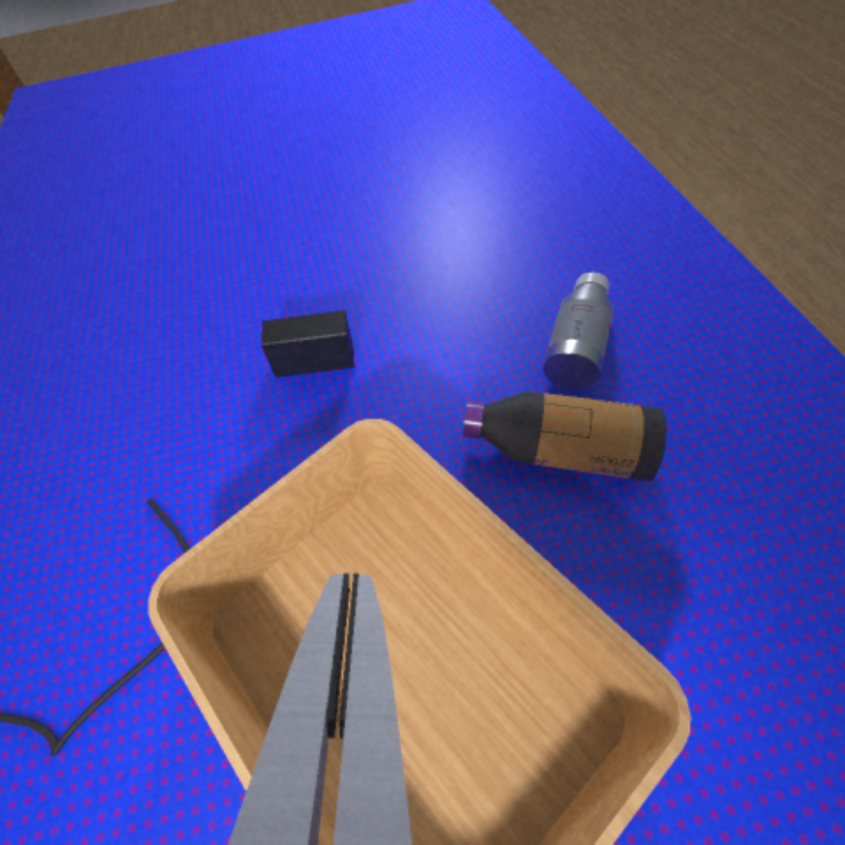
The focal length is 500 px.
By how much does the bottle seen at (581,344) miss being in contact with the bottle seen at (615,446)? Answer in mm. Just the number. 33
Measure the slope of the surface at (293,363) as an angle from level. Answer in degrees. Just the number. 90
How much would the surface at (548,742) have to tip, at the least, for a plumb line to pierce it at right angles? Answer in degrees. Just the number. 0
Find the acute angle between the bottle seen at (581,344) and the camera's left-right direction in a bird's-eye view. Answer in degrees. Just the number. 71
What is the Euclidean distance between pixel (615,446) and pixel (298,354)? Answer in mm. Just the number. 272
